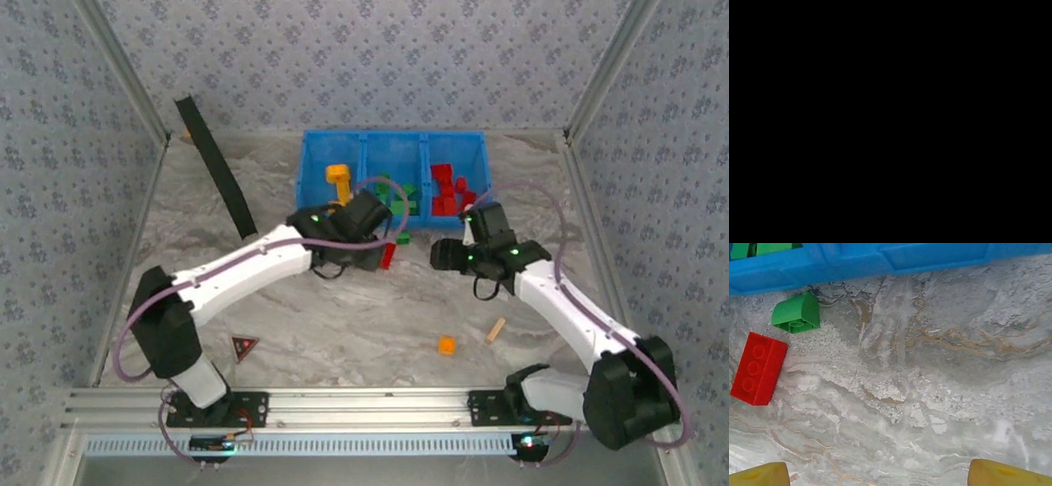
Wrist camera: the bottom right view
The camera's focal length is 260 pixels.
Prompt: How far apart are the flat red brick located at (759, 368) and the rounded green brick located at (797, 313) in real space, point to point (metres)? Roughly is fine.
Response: Estimated: 0.06m.

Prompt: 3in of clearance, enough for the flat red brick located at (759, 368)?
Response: Yes

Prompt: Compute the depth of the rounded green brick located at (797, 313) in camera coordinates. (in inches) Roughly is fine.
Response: About 9in.

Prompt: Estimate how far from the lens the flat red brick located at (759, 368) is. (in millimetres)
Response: Maybe 237mm.

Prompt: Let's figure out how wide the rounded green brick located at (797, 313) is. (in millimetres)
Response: It measures about 45mm.

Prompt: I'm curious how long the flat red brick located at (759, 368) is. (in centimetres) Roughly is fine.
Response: Maybe 6cm.

